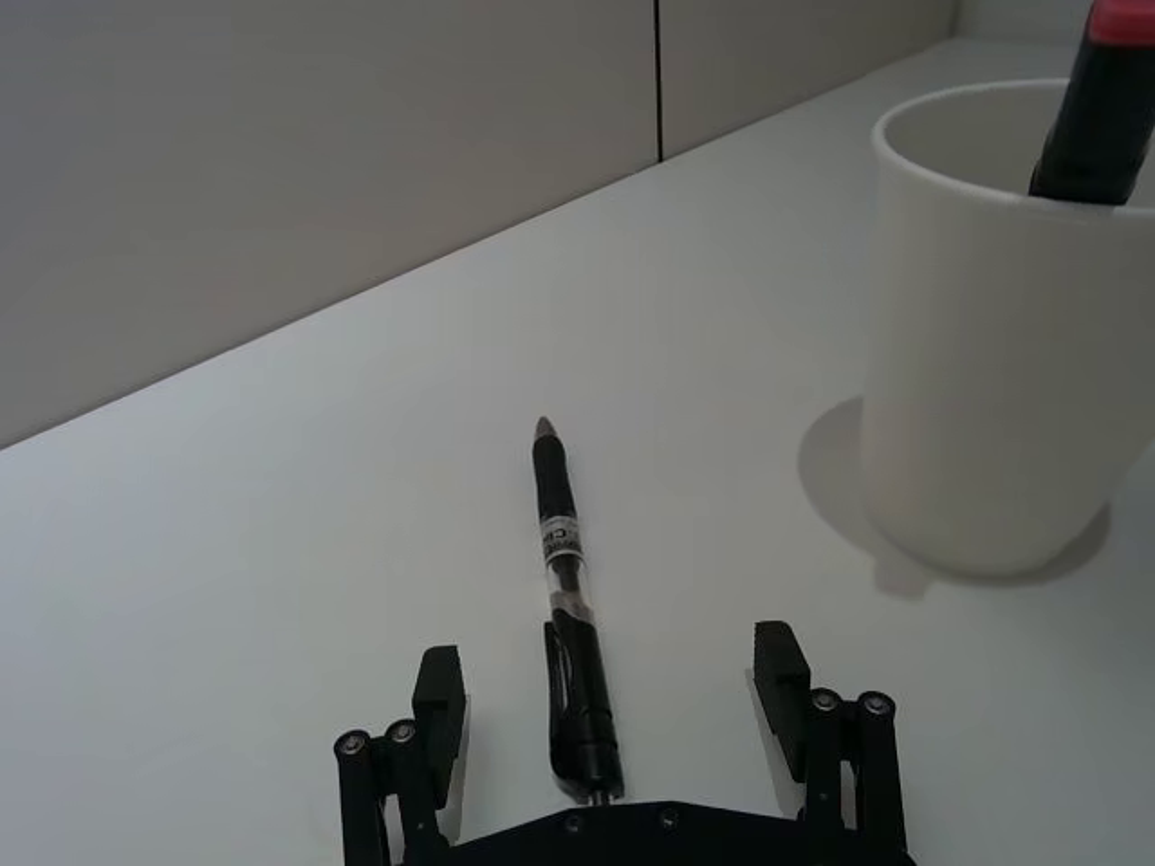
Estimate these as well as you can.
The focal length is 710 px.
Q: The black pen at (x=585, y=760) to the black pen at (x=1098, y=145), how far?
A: Around 16.0cm
